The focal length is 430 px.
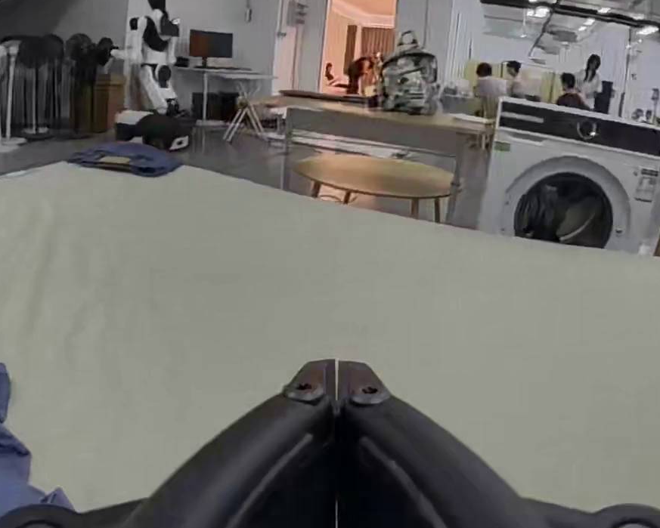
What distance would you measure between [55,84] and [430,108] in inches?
175.73

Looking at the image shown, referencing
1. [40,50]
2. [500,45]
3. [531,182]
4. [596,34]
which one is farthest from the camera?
[500,45]

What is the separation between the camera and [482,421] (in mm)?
399

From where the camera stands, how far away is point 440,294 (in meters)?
0.634

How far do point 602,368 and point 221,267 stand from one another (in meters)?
0.545

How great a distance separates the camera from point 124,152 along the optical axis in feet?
3.347

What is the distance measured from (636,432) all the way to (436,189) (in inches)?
55.41

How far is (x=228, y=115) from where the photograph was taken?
543.1 centimetres

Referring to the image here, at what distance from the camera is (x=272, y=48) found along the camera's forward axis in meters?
5.622

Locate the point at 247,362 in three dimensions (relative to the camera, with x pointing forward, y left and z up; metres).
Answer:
(0.453, 0.087, -0.108)

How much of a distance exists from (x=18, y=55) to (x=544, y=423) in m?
4.763

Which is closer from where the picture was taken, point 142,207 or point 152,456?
point 152,456

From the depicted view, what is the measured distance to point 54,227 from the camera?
64.3cm

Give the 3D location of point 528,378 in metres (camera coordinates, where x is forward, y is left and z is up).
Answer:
(0.458, -0.225, -0.140)

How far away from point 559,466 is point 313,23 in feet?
22.746

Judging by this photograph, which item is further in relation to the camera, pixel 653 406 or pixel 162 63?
pixel 162 63

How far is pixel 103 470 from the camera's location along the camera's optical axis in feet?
0.974

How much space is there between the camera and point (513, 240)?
87.7 cm

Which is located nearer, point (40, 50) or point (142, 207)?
point (142, 207)

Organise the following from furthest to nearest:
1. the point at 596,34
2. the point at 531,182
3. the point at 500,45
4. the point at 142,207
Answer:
the point at 500,45
the point at 596,34
the point at 531,182
the point at 142,207

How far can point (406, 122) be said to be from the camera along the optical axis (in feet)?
4.747

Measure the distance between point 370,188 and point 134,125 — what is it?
2.768m

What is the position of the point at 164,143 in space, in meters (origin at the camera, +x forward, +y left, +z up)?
(3.547, 1.490, 1.028)
